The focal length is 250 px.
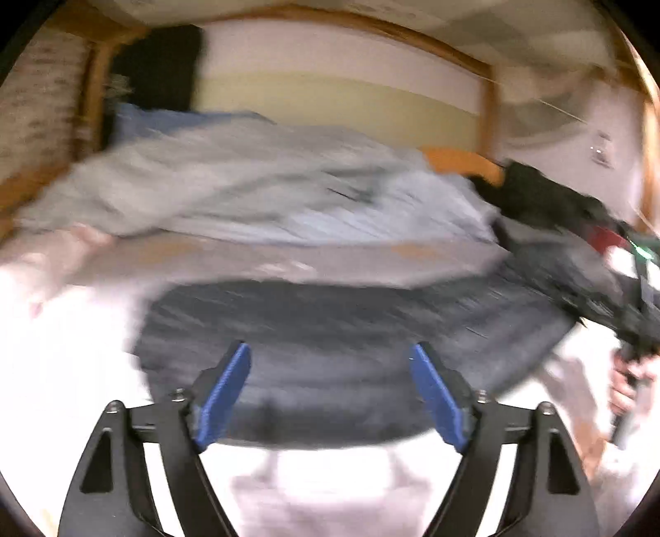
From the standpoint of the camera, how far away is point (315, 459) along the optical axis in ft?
0.58

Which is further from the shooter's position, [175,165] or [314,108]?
[314,108]

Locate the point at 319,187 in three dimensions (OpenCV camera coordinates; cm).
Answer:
(-2.6, -25.0, 68.7)

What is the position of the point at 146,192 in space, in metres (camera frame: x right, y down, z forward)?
(-0.469, -0.216, 0.509)

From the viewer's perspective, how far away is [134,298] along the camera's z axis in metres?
0.32

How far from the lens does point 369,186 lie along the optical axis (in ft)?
2.59

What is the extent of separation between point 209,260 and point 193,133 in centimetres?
46.9

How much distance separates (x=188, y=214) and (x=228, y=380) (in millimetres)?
618

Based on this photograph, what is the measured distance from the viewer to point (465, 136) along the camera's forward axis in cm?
112.8

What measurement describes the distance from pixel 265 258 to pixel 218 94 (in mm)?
853

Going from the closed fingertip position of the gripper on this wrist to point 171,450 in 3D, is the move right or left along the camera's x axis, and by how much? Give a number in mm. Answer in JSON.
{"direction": "left", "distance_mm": 43}

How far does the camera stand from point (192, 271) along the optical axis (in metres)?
0.43

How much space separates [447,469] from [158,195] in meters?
0.76

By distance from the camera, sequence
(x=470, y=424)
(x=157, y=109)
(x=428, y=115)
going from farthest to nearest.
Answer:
(x=428, y=115) > (x=157, y=109) > (x=470, y=424)

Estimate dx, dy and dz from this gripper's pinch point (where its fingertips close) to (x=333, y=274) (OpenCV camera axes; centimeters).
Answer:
(1.0, -3.9, 34.6)

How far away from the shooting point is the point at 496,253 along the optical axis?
642 mm

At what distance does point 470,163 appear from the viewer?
98.4 cm

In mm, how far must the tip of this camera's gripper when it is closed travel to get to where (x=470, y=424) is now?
84

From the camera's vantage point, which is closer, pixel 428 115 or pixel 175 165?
pixel 175 165

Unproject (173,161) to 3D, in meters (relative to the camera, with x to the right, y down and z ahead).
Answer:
(-0.421, -0.311, 0.548)

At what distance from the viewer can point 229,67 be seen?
0.74 metres

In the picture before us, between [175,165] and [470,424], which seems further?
[175,165]

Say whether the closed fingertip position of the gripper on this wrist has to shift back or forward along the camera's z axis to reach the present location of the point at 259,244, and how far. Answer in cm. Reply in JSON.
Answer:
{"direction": "forward", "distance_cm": 43.0}

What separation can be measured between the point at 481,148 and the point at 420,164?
72.6 centimetres

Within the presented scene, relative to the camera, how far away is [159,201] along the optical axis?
0.53 meters

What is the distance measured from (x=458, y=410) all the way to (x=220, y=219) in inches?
24.78

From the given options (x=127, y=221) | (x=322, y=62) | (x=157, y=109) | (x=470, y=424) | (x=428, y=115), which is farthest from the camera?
(x=428, y=115)
